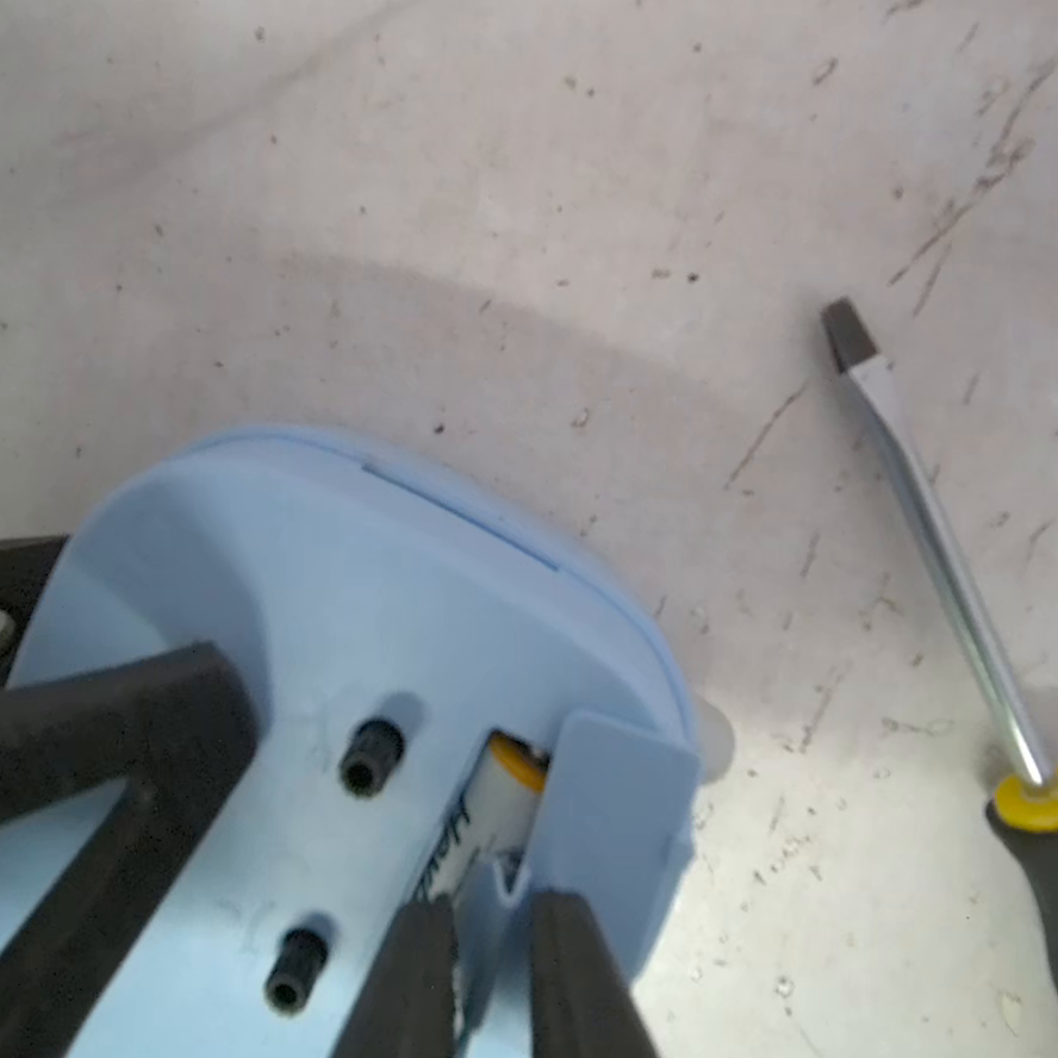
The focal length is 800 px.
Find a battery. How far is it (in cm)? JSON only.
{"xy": [485, 826], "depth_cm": 10.0}
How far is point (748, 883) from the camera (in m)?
0.136
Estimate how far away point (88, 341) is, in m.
0.138
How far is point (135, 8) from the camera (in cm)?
12.9
